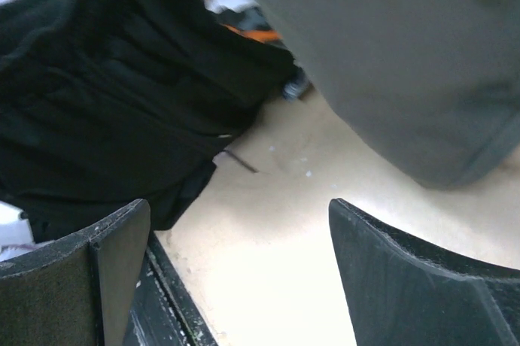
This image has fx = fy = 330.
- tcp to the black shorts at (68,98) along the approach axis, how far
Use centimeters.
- About 14.7 cm.
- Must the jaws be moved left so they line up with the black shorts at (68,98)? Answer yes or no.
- Yes.
